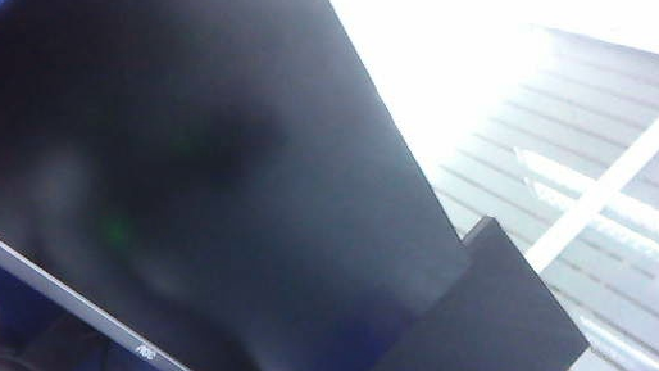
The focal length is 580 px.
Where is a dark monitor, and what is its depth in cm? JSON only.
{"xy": [164, 125], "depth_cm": 50.2}
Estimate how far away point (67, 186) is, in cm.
48.4
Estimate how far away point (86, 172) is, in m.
0.487
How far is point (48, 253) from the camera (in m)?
0.502
